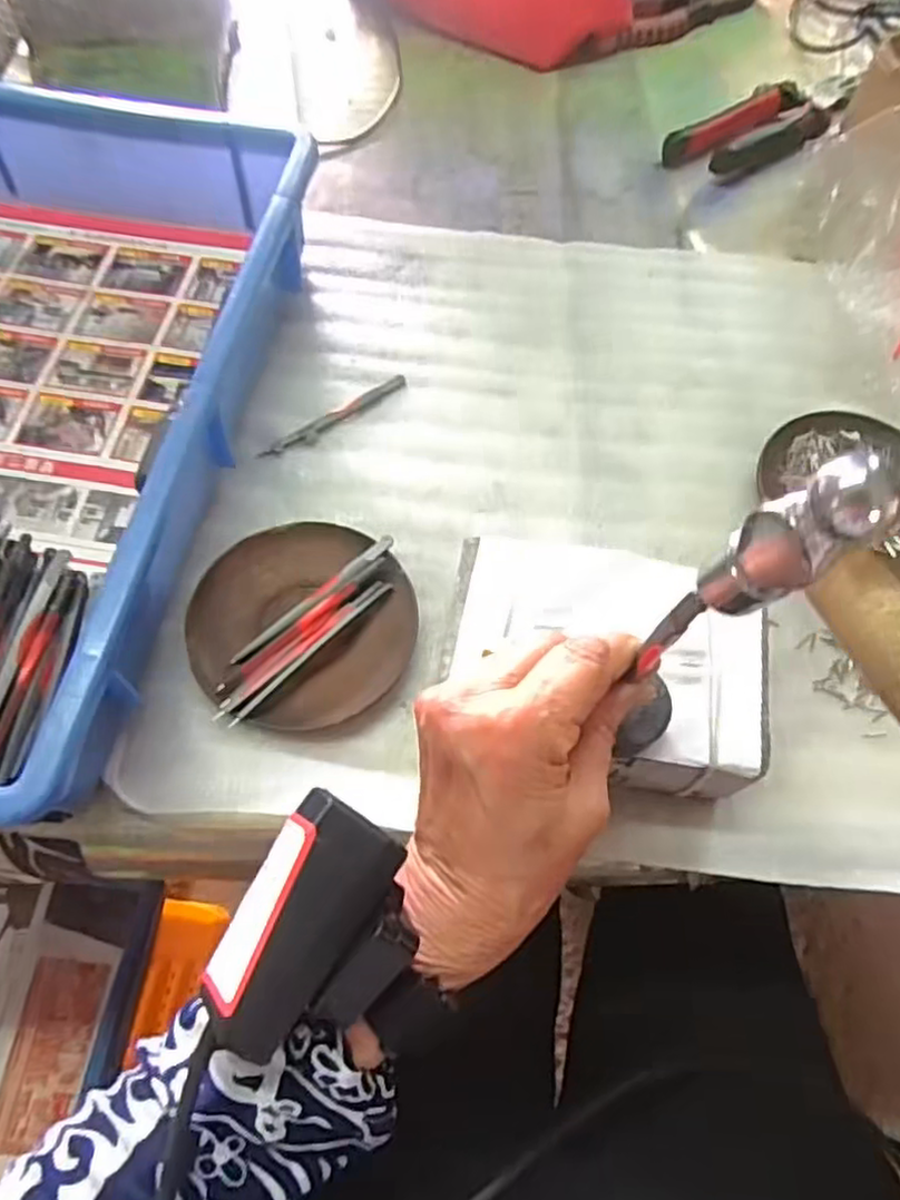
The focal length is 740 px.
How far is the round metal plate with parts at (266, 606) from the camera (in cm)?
38.7
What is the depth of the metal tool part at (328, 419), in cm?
45.8
